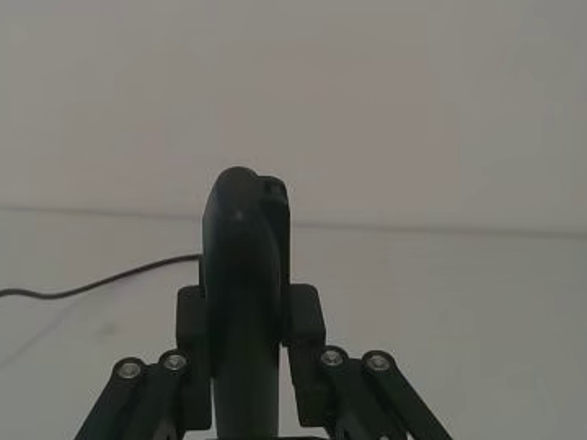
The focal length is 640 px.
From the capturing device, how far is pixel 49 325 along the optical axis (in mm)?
547

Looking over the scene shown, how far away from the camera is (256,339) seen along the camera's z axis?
0.161 meters

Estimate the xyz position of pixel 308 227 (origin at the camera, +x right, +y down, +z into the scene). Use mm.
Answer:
(14, 7, 652)

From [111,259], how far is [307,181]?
8.36 inches

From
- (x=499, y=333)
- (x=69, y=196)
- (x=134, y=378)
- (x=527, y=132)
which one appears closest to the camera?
(x=134, y=378)

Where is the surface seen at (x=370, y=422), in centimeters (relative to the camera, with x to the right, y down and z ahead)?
(1.6, 4.2, 13.9)

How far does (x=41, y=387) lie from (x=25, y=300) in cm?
13.6

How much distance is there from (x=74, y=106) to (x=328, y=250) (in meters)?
0.321

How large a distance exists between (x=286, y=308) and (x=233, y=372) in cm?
2.1

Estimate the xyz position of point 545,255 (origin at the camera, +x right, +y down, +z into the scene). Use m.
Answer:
(0.209, 0.028, 0.564)

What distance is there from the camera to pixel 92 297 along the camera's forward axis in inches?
22.87

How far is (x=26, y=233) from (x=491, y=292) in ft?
1.610

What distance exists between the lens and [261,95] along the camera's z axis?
0.606m

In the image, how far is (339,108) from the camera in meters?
0.591

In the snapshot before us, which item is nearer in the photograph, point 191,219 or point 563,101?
point 563,101

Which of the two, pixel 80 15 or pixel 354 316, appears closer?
pixel 354 316

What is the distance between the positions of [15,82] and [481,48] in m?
0.491

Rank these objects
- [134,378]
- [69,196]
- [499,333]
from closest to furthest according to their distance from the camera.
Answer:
[134,378] → [499,333] → [69,196]

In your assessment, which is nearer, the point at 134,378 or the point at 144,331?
the point at 134,378

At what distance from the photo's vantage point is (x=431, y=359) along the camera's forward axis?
45.5 cm

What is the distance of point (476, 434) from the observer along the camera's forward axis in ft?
1.287

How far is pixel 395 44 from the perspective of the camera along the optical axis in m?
0.544

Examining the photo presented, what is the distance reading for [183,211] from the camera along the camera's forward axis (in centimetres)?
71.3
